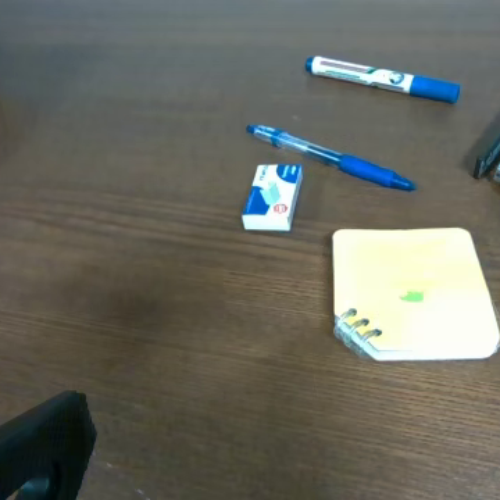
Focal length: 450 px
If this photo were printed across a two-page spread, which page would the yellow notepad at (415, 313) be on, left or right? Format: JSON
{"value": "right"}
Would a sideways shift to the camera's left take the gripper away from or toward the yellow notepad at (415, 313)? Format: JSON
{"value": "away from"}
